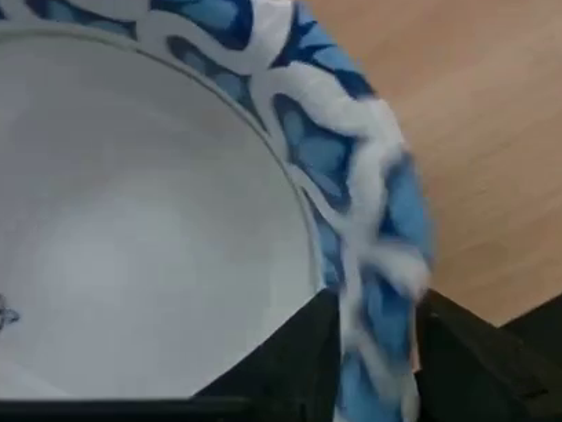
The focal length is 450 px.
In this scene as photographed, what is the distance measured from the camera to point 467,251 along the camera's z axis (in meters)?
0.16

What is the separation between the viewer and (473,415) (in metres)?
0.07

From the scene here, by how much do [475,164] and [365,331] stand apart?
0.08 metres

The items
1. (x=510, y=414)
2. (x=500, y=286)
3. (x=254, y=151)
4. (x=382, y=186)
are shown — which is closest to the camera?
(x=510, y=414)

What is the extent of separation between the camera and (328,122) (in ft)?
0.34

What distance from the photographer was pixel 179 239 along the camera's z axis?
0.15 metres

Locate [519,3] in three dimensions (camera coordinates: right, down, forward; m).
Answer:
(0.079, -0.069, 0.141)

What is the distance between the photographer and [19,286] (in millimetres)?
154

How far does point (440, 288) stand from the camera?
16.3cm

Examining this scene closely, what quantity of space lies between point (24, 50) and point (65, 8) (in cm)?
2.0

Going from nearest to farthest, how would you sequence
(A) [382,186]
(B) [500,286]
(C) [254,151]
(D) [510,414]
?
(D) [510,414] < (A) [382,186] < (C) [254,151] < (B) [500,286]

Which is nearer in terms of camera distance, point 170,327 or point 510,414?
point 510,414

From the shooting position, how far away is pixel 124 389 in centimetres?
15.6

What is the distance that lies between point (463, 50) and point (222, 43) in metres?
0.08

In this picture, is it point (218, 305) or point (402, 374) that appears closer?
point (402, 374)

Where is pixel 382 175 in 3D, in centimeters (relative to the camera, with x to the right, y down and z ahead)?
(2.2, -0.8, 9.6)

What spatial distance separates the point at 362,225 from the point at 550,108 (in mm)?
95

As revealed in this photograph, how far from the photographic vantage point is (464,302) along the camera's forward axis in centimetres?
16.4

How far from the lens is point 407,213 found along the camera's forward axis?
96mm

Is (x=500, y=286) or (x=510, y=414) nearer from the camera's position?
(x=510, y=414)

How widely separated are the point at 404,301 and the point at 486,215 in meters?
0.08

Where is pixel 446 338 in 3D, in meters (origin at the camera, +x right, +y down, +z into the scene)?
(0.031, 0.023, 0.078)
